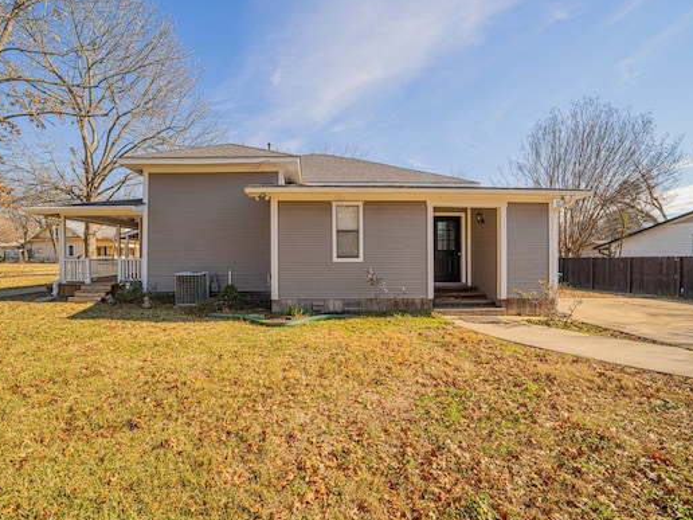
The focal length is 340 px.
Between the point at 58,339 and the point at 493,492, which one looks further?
the point at 58,339

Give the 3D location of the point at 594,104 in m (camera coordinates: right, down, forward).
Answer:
(12.79, -8.14, 18.65)

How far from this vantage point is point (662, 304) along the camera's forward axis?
1137 centimetres

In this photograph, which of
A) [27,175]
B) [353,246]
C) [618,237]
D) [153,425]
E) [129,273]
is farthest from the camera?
[618,237]

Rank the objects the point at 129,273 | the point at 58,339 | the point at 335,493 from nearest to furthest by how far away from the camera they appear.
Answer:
the point at 335,493 < the point at 58,339 < the point at 129,273

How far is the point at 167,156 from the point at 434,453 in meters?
9.76

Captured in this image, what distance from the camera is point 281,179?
9809mm

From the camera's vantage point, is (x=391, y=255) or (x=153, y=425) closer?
(x=153, y=425)

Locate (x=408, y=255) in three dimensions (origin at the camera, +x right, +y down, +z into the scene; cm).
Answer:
(147, -11, 841)

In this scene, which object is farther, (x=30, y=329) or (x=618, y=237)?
(x=618, y=237)

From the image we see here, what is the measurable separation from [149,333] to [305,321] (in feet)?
9.97

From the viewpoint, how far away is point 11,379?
3890 mm

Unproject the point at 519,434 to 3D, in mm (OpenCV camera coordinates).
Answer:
(1494, 1529, 3118)

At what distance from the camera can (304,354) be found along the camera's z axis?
203 inches

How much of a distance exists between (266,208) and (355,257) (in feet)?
10.5

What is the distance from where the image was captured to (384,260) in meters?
8.36

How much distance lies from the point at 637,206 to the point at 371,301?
21738 millimetres

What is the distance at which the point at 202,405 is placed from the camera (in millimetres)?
3414

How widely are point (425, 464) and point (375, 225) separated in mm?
6156

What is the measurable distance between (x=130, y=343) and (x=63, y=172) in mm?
18117

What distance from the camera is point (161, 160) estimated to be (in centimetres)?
908

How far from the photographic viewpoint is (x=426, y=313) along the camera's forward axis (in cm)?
829

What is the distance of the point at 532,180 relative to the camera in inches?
798
